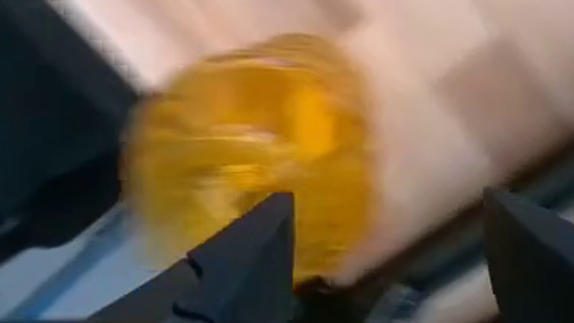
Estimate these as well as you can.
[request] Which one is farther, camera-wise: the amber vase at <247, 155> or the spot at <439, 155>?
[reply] The spot at <439, 155>, by depth.
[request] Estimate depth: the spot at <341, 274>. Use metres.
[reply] Roughly 0.250 m from the viewpoint.
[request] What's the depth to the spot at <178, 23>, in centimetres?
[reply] Somewhere near 21.7 cm.
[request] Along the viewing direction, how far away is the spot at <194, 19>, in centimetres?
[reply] 21.5 cm, roughly.
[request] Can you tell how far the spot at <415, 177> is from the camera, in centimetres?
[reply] 22.2 cm or so.
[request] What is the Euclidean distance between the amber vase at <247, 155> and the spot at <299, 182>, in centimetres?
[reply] Close to 1.6 cm.
